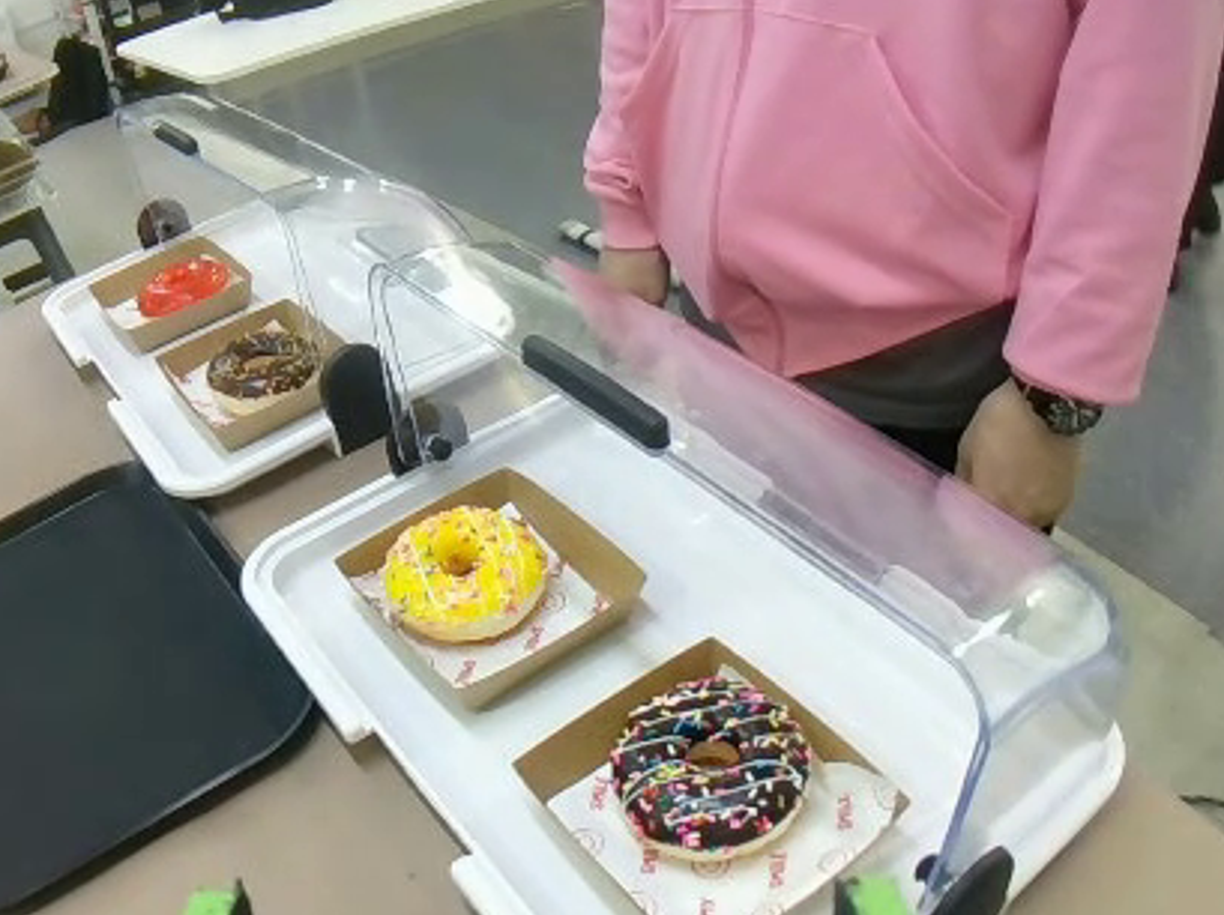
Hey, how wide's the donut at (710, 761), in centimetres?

About 8.9 centimetres.

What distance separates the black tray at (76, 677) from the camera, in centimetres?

Looks like 69.0 centimetres.

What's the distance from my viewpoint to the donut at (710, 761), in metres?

Its depth is about 0.486 metres.

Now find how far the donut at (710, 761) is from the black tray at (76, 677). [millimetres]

Just about 426 millimetres.

